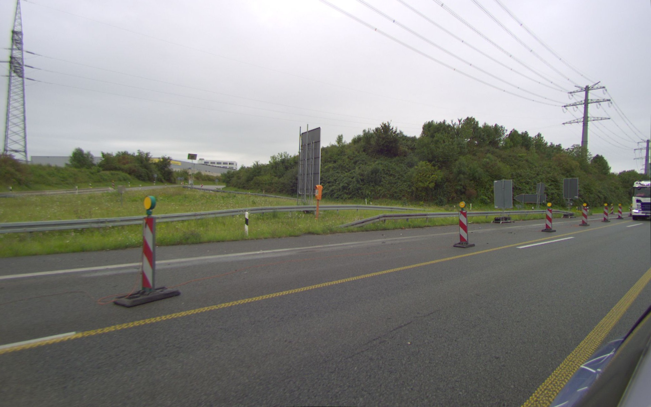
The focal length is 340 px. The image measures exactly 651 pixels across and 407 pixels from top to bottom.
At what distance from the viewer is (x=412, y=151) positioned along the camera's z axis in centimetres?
6485

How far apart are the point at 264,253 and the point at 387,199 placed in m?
46.8

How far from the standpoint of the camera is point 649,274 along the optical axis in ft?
22.8

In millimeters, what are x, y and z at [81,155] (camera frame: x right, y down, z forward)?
(-56725, -9992, 79547)

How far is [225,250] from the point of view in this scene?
9.51 m

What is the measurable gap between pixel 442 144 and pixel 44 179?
207 ft

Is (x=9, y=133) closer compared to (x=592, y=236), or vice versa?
(x=592, y=236)

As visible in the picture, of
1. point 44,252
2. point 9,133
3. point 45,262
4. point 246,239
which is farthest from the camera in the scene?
point 9,133

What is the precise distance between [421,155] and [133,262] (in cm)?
5686

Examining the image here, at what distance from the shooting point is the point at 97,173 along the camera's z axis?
67.0 m

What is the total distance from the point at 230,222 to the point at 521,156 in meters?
68.8

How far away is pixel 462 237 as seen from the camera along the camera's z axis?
11430 millimetres

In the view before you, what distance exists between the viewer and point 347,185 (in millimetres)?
57199

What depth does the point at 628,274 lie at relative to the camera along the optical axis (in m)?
6.91

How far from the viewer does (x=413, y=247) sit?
1040 cm

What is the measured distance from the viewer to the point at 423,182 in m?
53.0

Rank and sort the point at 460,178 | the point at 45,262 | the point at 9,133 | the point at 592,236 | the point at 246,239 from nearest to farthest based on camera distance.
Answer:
the point at 45,262, the point at 246,239, the point at 592,236, the point at 460,178, the point at 9,133

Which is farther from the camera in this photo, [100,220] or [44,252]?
[100,220]

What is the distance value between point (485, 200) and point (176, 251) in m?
53.7

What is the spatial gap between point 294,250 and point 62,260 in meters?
5.61

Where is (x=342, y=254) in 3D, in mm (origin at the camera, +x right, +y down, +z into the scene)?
(569, 1411, 8950)

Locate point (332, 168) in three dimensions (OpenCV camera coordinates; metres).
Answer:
(2.17, -5.63, 63.25)

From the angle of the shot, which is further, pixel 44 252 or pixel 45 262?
pixel 44 252
